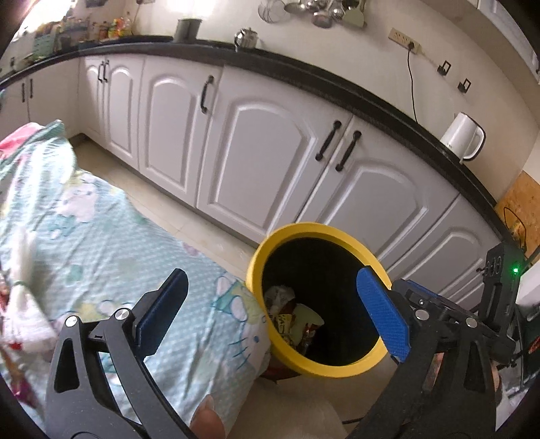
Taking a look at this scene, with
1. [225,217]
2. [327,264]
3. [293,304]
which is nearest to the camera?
[327,264]

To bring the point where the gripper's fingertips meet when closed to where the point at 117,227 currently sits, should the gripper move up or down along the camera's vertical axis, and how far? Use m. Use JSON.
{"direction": "up", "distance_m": 0.020}

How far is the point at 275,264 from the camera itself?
1.273 feet

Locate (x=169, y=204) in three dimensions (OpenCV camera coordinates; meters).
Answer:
(-0.505, -0.054, 0.968)

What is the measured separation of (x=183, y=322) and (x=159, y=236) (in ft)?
0.337

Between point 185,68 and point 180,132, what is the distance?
0.248 m

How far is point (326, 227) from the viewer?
1.280 feet

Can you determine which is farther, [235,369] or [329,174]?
[329,174]

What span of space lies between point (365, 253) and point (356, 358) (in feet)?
0.674

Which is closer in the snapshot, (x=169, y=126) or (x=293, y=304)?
(x=293, y=304)

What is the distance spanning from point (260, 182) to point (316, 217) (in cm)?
21.6

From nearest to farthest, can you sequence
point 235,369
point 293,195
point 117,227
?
1. point 235,369
2. point 117,227
3. point 293,195

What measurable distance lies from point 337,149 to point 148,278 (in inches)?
20.53

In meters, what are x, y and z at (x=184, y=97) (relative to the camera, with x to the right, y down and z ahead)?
(-0.295, -0.406, 0.592)

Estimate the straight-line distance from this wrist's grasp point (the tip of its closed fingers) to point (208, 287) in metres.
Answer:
0.093

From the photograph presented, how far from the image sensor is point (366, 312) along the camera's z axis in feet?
1.130

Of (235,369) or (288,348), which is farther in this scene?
(288,348)

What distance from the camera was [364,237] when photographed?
2.100 feet

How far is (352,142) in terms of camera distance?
477 millimetres

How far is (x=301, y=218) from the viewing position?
0.698m

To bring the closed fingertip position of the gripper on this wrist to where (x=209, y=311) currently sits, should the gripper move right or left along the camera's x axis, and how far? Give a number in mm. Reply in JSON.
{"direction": "left", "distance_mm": 56}

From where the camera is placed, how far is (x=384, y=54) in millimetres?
659

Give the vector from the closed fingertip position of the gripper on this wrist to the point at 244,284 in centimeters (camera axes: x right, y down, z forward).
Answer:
(-2.9, 4.6, 10.1)

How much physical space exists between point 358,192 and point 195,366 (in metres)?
0.573

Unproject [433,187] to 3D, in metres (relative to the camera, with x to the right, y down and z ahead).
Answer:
(0.467, -0.080, 0.453)

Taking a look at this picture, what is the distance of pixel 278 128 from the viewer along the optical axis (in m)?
0.552

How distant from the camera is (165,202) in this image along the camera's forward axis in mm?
968
